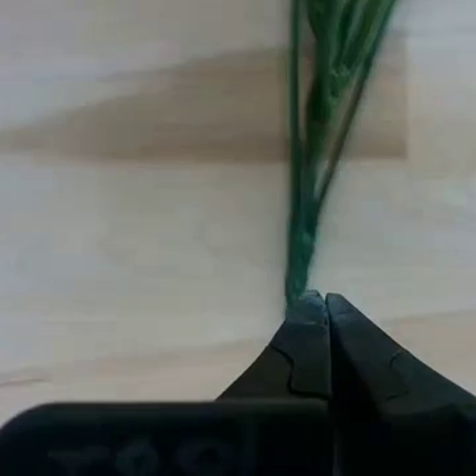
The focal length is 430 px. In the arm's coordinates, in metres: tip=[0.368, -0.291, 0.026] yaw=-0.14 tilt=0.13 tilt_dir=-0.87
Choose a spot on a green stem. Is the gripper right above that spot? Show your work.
Green stem: at (299, 238)
Going straight down, the gripper lands at: (316, 277)
Gap right in the image ≈ -0.005 m
Gap up in the image ≈ 0.013 m
Image right, in the arm's axes = (cos(yaw), sin(yaw)) = (cos(-0.14), sin(-0.14)) = (0.990, -0.140)
Image up, in the arm's axes = (-sin(yaw), cos(yaw)) = (0.140, 0.990)
Move = gap right × image right + gap up × image up = -0.005 × (0.990, -0.140) + 0.013 × (0.140, 0.990) = (-0.003, 0.014) m
Goal = tip + move = (0.368, -0.291) + (-0.003, 0.014) = (0.365, -0.277) m
Distance to move = √((-0.003)² + 0.014²) = 0.014 m
Lined up (within 0.02 m)? 0.014 < 0.02, so yes
